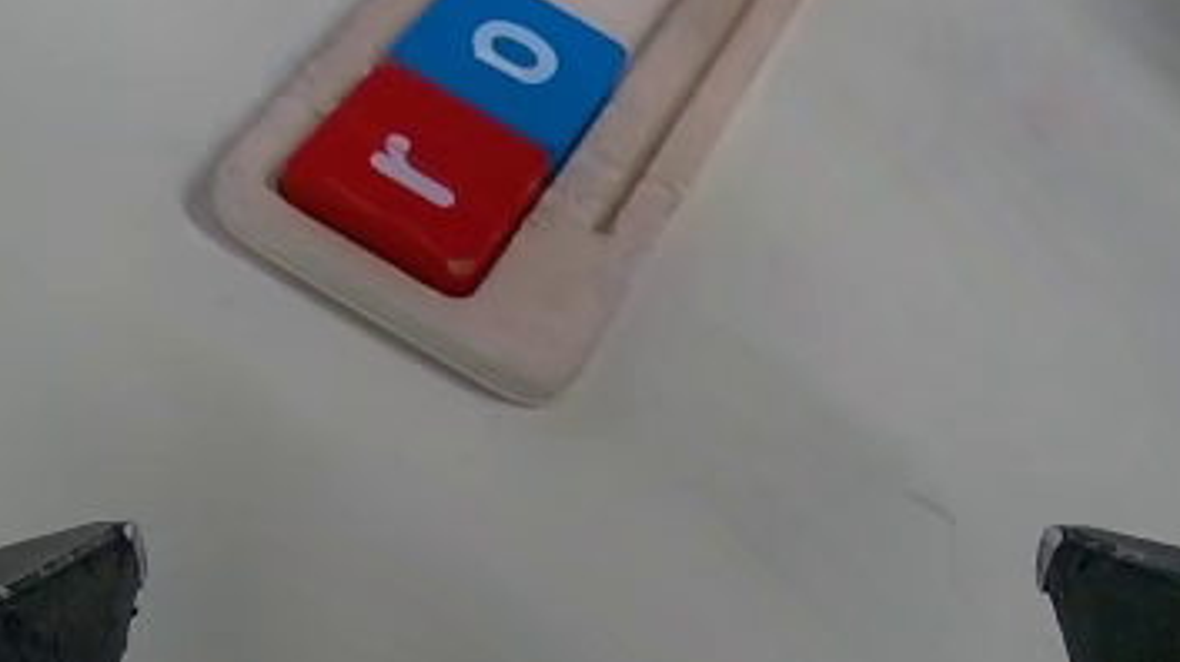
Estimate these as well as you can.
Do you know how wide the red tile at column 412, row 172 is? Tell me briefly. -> About 3.2 cm across.
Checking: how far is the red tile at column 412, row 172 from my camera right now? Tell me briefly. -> That's 19.3 cm.
